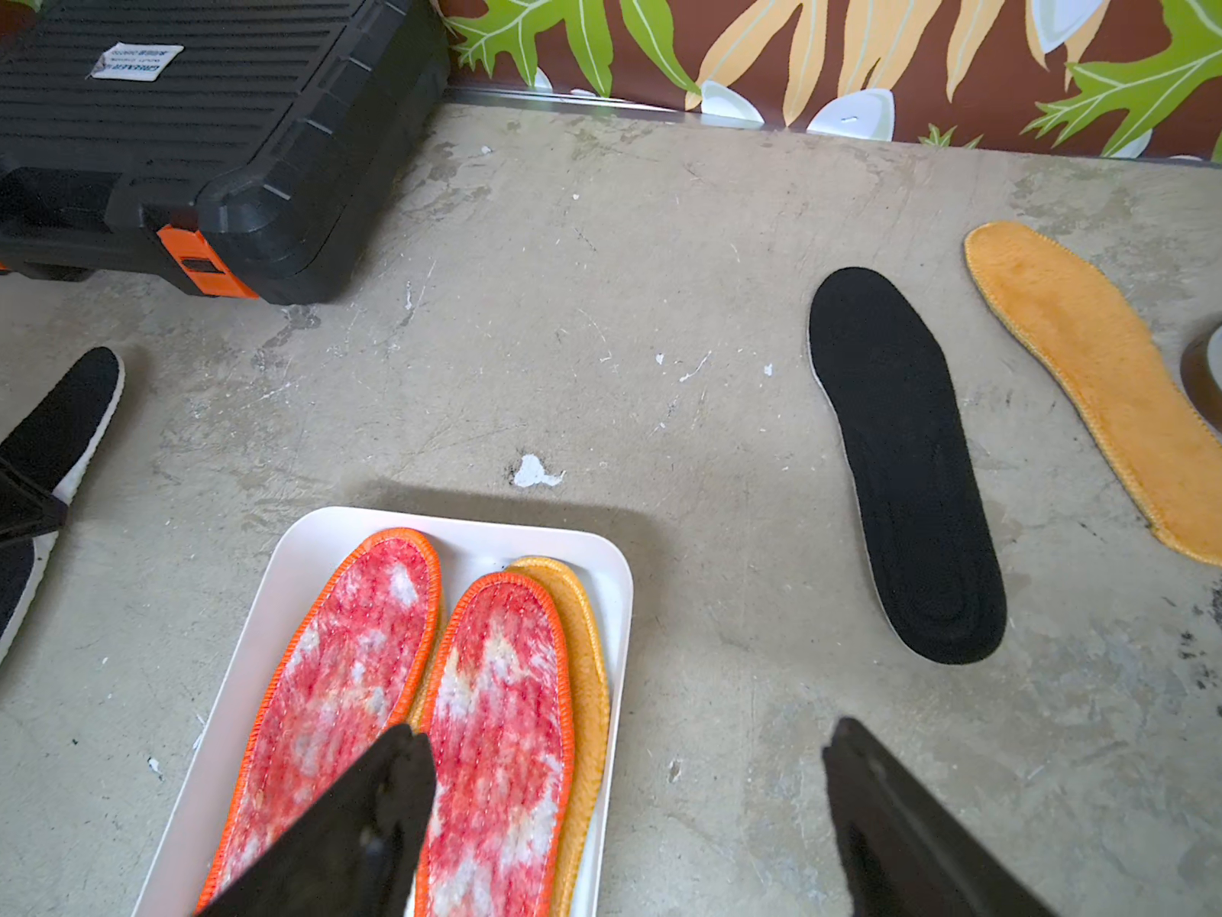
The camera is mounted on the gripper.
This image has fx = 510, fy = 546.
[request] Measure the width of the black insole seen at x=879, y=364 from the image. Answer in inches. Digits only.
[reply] 2.6
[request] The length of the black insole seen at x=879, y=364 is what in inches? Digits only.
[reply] 9.4
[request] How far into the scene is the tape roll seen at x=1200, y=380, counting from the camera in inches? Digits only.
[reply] 11.9
